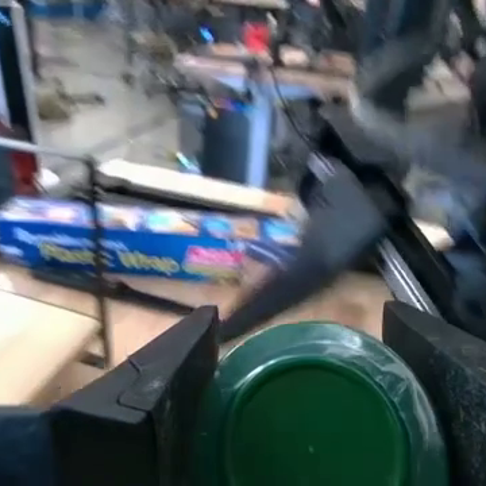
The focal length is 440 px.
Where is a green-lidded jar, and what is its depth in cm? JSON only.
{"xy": [316, 413], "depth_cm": 7.6}
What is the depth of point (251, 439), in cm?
7.6
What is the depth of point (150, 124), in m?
3.722
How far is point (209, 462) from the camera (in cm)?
7.5
